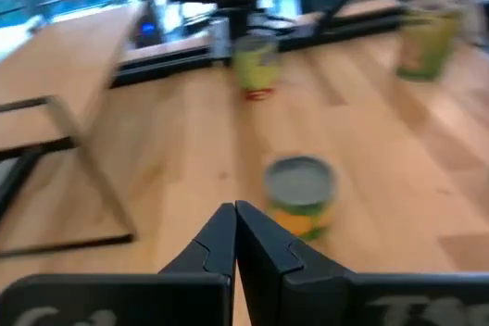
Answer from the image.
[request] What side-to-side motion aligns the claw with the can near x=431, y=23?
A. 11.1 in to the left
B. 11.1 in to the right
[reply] B
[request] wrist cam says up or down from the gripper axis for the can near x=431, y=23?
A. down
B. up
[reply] B
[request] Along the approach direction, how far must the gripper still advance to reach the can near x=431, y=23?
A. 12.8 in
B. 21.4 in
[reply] A
